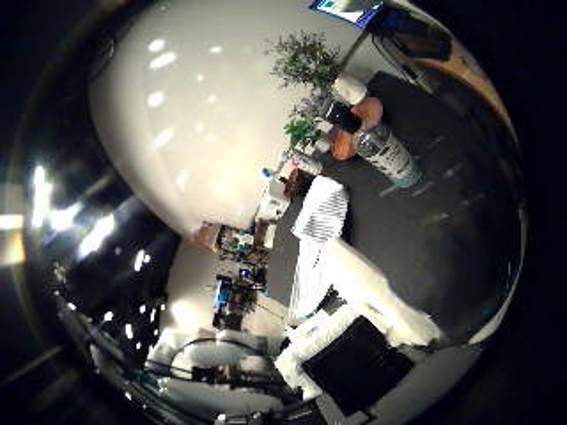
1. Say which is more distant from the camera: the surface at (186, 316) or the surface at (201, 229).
the surface at (186, 316)
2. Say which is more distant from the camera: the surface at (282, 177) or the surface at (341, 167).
the surface at (282, 177)
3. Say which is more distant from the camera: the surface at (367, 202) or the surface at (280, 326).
the surface at (280, 326)
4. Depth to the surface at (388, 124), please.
10.9in
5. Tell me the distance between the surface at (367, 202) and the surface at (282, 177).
25.0in
